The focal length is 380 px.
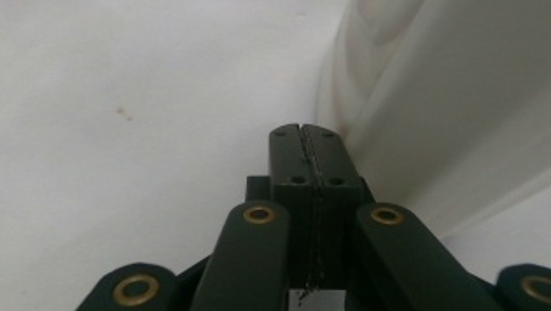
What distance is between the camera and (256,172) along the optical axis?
4.54 inches

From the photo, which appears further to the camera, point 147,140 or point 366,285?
point 147,140

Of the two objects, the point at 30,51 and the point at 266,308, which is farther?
the point at 30,51

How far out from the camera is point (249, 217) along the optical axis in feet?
0.236

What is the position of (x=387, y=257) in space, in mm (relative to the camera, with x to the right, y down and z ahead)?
(18, 17, 62)

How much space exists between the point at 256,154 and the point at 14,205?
6.8 cm

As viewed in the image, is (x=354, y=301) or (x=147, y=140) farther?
(x=147, y=140)

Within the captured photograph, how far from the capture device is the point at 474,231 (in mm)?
111

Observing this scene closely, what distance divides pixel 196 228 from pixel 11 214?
5.0 centimetres

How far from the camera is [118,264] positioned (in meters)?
0.099

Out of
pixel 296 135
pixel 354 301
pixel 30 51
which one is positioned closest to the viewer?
pixel 354 301

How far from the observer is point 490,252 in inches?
4.26

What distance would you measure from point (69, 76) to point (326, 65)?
8.5cm

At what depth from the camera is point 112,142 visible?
0.374ft

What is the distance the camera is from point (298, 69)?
134mm

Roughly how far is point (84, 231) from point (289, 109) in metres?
0.071

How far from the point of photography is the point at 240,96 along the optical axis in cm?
12.6

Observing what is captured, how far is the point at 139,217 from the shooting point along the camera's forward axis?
0.105 metres

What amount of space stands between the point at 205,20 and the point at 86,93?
0.049 meters

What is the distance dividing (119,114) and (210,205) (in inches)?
1.63

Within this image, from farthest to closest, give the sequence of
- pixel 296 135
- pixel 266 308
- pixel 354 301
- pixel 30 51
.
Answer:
1. pixel 30 51
2. pixel 296 135
3. pixel 354 301
4. pixel 266 308

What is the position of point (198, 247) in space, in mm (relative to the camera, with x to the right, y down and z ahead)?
(-21, 25, 104)

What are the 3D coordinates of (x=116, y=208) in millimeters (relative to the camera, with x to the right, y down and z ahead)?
(-44, 15, 106)
